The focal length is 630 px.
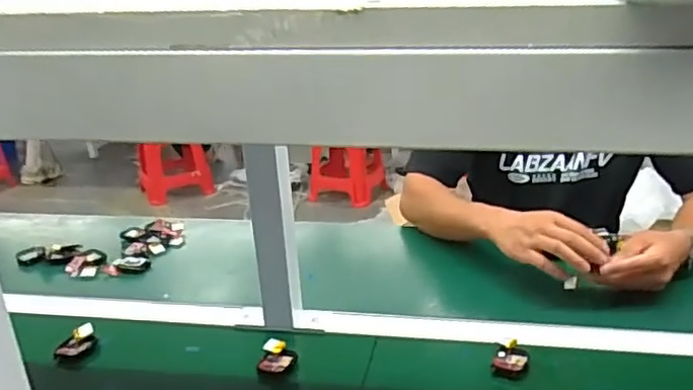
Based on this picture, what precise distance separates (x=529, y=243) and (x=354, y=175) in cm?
220.5

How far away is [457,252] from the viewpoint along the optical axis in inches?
41.12

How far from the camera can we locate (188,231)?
1080mm

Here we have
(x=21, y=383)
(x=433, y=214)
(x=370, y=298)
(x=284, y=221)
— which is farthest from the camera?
(x=370, y=298)

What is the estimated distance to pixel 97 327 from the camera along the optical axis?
2.640 feet

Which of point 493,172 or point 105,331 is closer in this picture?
point 105,331

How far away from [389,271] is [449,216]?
0.191 m

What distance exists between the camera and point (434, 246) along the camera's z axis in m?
1.064

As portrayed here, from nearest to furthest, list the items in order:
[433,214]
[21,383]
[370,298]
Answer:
[21,383] < [433,214] < [370,298]

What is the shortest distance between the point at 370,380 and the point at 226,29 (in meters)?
0.518

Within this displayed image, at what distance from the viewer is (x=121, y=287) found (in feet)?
3.127

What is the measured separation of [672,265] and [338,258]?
52.8cm

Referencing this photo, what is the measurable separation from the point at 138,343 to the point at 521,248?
1.610ft

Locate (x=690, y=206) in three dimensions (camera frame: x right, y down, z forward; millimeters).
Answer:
(542, 18, 948)

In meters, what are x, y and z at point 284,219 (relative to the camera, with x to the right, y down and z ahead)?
(-0.072, 0.029, 0.746)

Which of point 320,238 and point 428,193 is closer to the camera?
point 428,193

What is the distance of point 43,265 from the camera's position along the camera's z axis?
3.323 ft

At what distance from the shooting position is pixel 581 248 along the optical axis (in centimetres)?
76.6

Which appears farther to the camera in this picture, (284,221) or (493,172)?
(493,172)

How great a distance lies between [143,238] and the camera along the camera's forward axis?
3.452ft

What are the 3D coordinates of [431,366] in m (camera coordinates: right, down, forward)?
(0.096, 0.194, 0.704)

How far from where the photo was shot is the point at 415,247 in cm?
107.2

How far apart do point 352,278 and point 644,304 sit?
0.466 metres
